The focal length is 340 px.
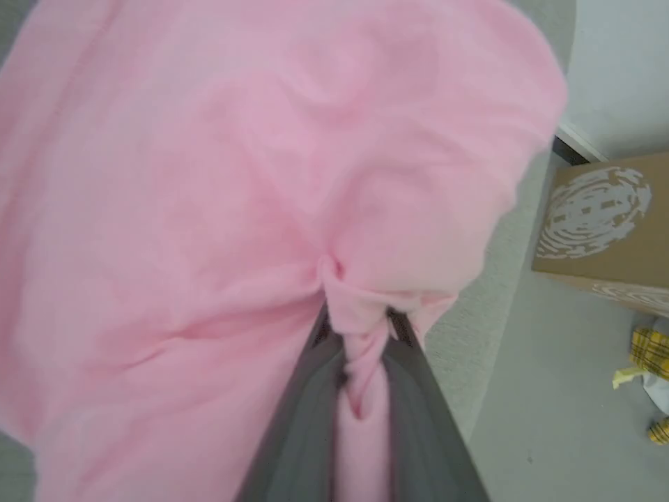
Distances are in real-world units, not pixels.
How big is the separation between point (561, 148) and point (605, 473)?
2.790ft

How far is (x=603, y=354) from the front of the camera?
0.79m

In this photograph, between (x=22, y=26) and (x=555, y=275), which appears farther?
(x=555, y=275)

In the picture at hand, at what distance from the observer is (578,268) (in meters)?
0.62

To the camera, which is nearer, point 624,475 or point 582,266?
point 582,266

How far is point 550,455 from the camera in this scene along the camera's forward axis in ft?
2.46

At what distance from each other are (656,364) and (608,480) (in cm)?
34.5

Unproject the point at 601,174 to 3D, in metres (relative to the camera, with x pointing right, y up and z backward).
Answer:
(0.531, 0.153, -0.631)

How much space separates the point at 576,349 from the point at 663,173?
430mm

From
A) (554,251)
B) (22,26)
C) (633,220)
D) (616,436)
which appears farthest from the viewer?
(616,436)

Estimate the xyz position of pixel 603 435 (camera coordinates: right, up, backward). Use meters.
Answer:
(0.692, -0.478, -0.808)

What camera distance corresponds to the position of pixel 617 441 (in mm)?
827

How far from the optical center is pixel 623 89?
1.636 feet

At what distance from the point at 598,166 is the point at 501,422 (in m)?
0.57

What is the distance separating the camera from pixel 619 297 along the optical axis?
69.9cm

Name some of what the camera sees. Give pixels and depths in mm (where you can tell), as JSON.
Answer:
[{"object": "floor", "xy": [544, 432], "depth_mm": 736}, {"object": "garment", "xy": [210, 230]}]

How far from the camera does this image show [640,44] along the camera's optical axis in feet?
1.36

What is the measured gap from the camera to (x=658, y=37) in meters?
0.39
